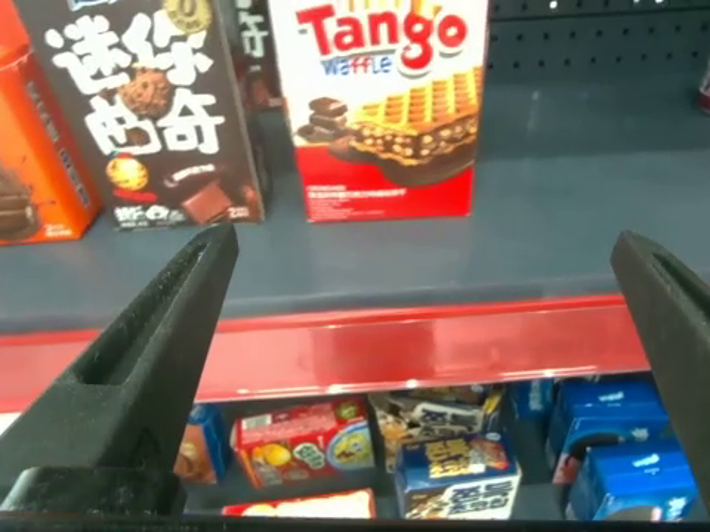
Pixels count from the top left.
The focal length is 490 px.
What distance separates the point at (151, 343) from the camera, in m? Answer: ~0.088 m.
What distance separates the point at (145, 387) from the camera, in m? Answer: ~0.080 m.
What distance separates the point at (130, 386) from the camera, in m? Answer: ~0.079 m.
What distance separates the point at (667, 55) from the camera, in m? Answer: ~0.446 m.
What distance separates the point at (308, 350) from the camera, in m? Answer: ~0.241 m.
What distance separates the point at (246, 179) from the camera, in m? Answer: ~0.267 m.
